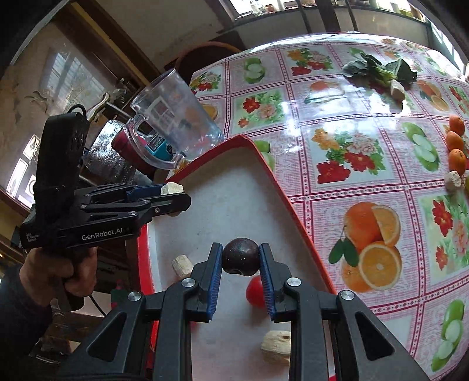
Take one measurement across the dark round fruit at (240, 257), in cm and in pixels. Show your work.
Actual size ≈ 2.5 cm
Edges: (240, 237), (240, 274)
Apparent size = 274 - 237 = 37 px
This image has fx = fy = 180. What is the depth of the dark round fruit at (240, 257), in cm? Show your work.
Distance = focal length · actual size / apparent size = 180 · 2.5 / 37 = 12.2 cm
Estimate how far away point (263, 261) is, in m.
0.100
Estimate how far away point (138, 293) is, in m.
0.066
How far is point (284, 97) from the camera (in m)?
0.279
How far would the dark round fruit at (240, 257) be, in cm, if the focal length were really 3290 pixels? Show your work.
Distance = focal length · actual size / apparent size = 3290 · 2.5 / 37 = 222.3 cm
